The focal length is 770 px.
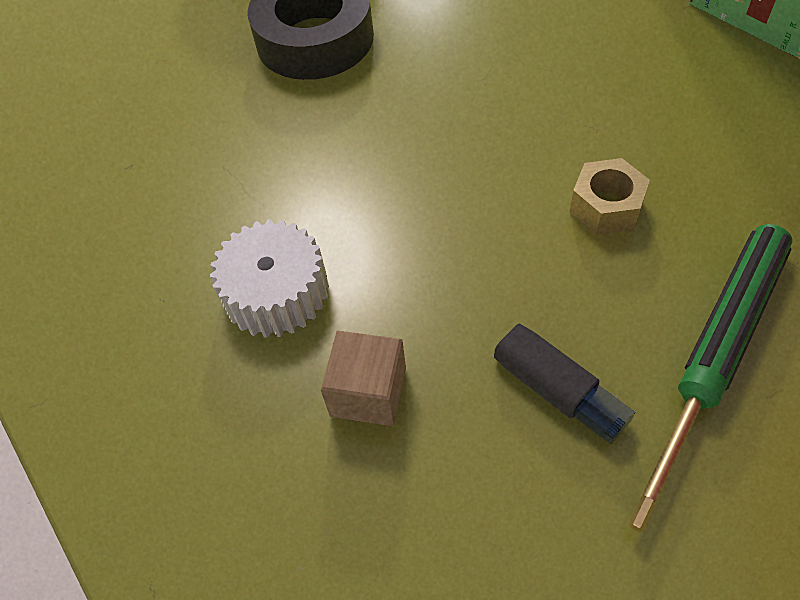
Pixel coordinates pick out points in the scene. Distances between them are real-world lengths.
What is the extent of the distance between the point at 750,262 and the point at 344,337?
0.145 meters

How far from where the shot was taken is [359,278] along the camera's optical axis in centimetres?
29.5

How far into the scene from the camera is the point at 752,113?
12.90 inches

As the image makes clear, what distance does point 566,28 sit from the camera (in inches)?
14.37

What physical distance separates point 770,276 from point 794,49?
0.442 ft

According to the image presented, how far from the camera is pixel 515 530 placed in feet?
0.787

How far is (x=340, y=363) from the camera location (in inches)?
9.86

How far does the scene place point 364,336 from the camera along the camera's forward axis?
10.05 inches

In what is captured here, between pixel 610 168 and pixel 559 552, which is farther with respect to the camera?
pixel 610 168

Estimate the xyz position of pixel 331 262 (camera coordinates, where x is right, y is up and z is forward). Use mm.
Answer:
(-27, 15, 300)

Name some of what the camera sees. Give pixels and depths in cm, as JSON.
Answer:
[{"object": "gear", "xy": [270, 278], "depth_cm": 27.5}]

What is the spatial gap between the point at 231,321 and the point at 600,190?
0.506ft

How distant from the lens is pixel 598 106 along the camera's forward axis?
33.6 centimetres

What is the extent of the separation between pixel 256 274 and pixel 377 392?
0.067 meters

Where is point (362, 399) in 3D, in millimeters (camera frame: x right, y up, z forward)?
(-12, -32, 247)

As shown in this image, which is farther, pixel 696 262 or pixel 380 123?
pixel 380 123

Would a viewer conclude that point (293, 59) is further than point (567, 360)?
Yes

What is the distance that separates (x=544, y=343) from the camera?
262 mm
